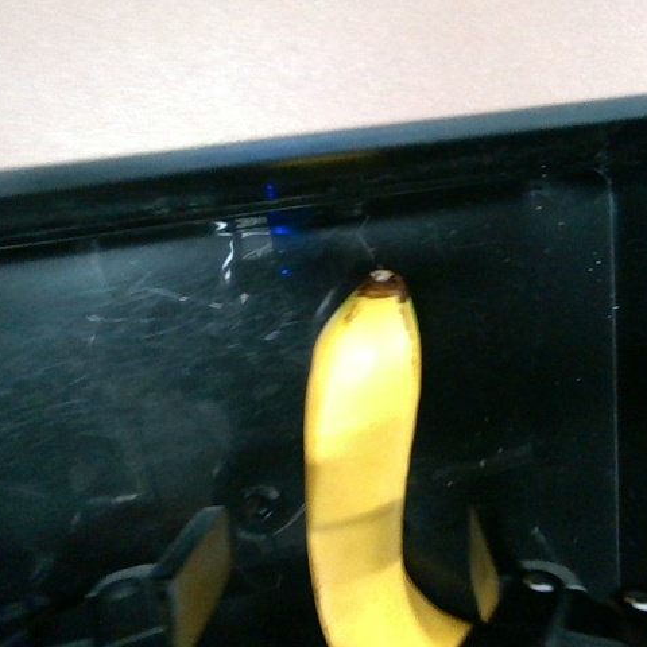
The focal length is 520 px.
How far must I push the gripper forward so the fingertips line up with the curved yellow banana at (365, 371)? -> 5 mm
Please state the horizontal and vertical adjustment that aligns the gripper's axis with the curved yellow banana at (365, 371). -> right 5 mm / up 49 mm
